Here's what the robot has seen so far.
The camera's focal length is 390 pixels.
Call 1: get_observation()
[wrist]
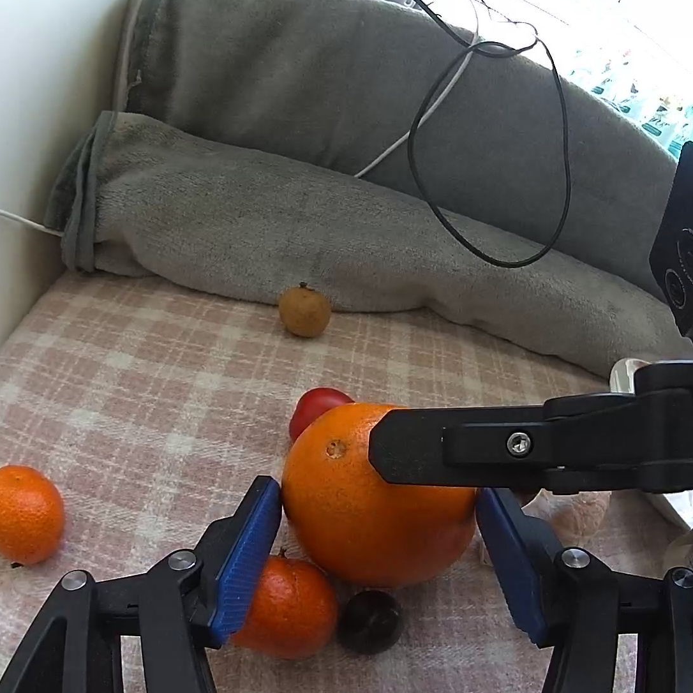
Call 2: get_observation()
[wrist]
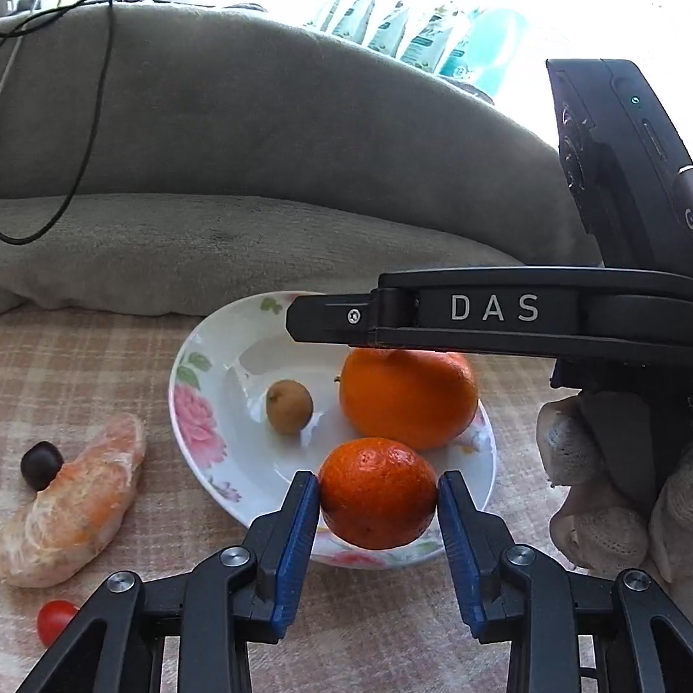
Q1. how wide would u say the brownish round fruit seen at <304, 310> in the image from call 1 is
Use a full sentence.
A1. The real width of the brownish round fruit seen at <304, 310> in the image from call 1 is roughly 1.2 in.

